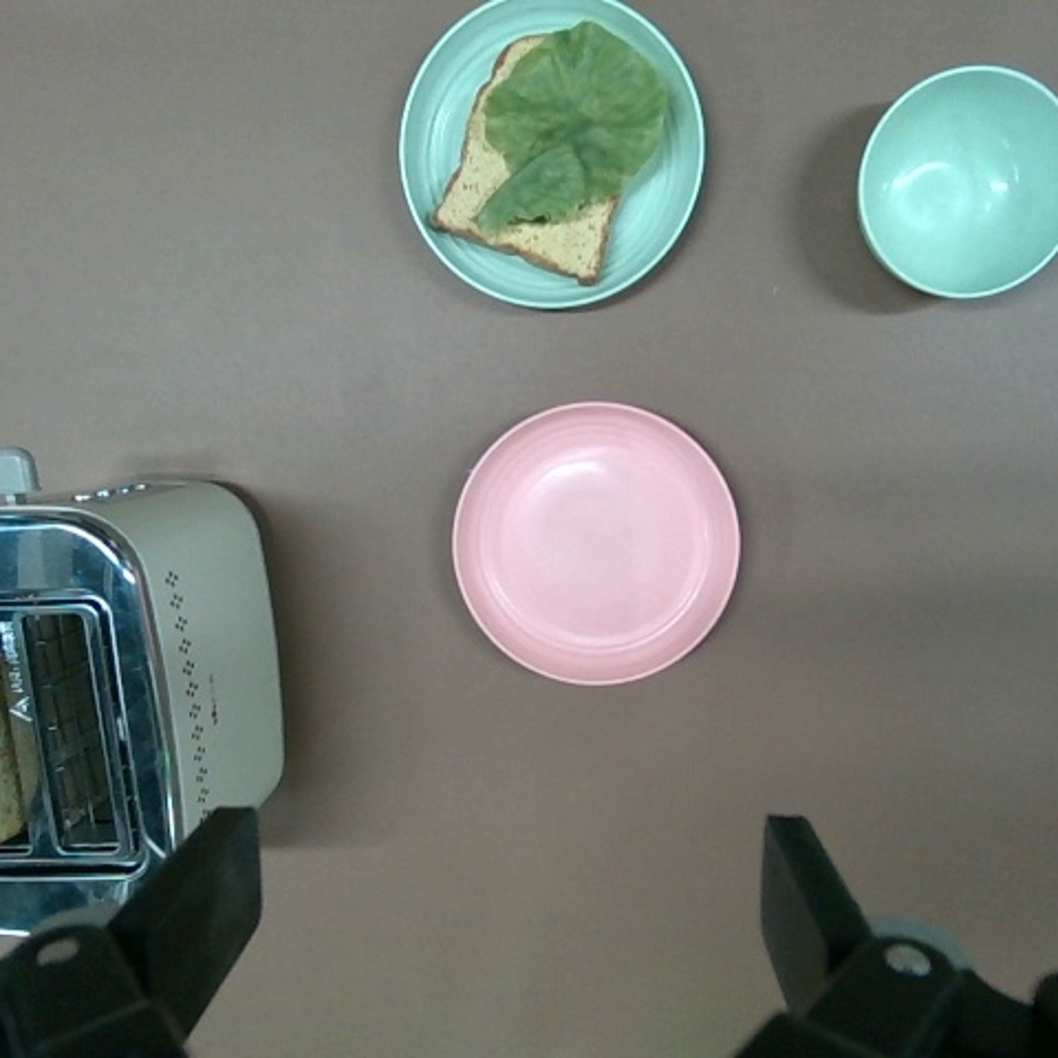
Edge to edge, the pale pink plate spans 20.3 centimeters.
